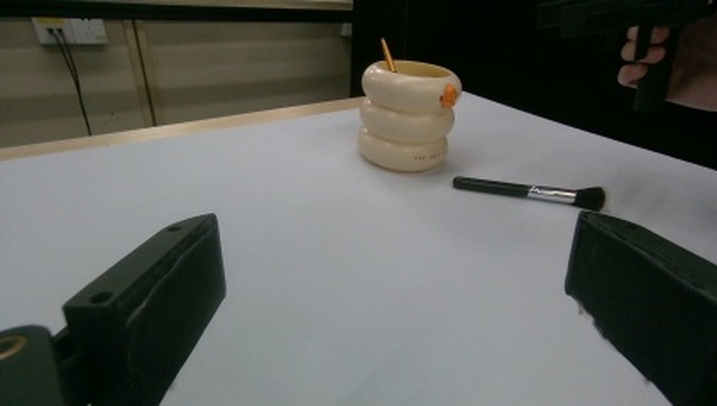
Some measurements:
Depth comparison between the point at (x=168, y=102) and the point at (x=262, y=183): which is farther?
point at (x=168, y=102)
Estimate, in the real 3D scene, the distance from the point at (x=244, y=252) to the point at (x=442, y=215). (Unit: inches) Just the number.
7
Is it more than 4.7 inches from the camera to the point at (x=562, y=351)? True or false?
True
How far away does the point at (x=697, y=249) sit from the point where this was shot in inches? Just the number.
12
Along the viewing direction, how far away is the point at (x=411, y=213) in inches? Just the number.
13
